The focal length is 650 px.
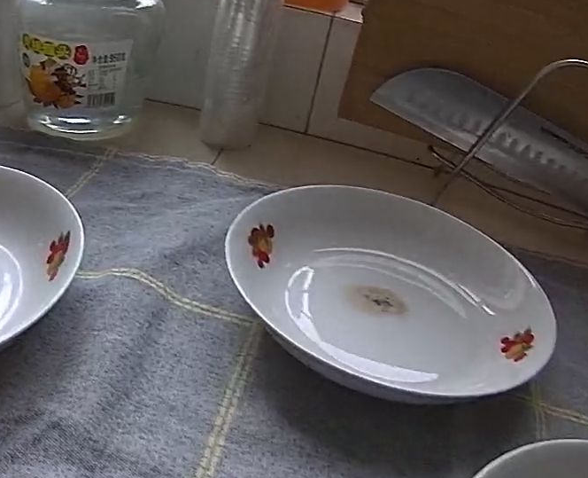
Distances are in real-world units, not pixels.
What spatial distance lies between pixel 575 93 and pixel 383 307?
0.23m

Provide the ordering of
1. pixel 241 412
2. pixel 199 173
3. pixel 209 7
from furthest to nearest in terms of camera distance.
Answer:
1. pixel 209 7
2. pixel 199 173
3. pixel 241 412

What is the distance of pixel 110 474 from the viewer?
0.24 m

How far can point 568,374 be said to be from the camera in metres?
0.36

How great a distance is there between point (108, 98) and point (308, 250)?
21.0 cm

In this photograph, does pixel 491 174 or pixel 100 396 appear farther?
pixel 491 174

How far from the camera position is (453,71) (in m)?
0.45

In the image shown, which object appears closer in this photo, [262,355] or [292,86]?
[262,355]

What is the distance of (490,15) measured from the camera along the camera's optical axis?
442 millimetres

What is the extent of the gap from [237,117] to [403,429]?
29.9 centimetres

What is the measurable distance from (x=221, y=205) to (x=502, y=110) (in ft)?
0.68

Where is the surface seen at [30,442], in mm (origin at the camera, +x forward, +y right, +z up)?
(241, -106, -78)

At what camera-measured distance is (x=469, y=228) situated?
1.339 ft

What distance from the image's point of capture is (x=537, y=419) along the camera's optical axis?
1.045 ft

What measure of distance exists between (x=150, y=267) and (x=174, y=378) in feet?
0.24

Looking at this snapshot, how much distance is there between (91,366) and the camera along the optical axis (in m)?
0.28

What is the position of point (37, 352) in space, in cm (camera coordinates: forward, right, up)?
(28.6, -11.9, -5.0)

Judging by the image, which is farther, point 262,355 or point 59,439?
point 262,355

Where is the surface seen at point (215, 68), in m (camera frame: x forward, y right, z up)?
(0.497, -0.059, 0.133)

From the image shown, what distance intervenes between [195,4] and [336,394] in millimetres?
373

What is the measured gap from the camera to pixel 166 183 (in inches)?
17.24

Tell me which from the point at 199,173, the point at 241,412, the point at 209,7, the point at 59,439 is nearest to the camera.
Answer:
the point at 59,439

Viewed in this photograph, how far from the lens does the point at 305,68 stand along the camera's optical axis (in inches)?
21.62
